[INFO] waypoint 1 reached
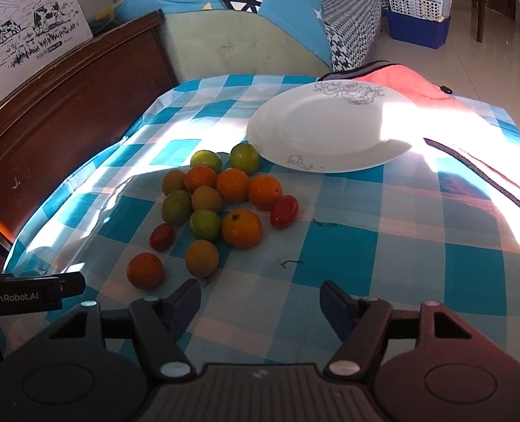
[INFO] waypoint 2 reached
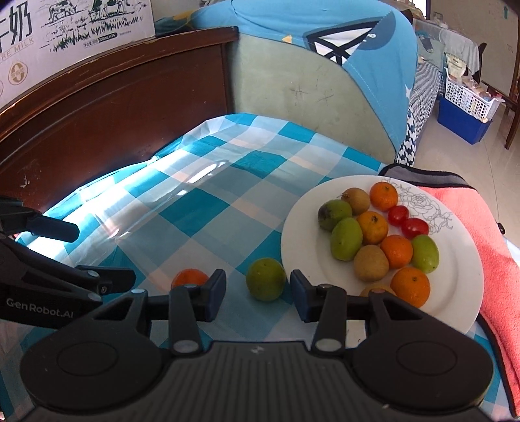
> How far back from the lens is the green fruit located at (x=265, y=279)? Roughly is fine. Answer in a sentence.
The photo places the green fruit located at (x=265, y=279) at a depth of 16 cm.
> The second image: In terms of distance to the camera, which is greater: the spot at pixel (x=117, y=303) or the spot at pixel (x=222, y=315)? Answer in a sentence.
Between the spot at pixel (x=117, y=303) and the spot at pixel (x=222, y=315), the one lying at greater depth is the spot at pixel (x=222, y=315).
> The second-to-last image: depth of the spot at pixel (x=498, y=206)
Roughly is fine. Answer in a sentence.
The photo places the spot at pixel (x=498, y=206) at a depth of 20 cm.
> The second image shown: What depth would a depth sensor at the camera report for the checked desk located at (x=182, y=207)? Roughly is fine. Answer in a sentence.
The camera is separated from the checked desk located at (x=182, y=207) by 26 cm.
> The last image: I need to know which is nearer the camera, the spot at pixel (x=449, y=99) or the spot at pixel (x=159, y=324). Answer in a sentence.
The nearer to the camera, of the spot at pixel (x=449, y=99) and the spot at pixel (x=159, y=324), is the spot at pixel (x=159, y=324).
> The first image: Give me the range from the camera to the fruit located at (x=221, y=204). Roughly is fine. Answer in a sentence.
From the look of it, the fruit located at (x=221, y=204) is 25 cm from the camera.
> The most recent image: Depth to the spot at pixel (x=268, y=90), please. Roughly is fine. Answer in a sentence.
From where the picture was taken, the spot at pixel (x=268, y=90) is about 38 cm away.
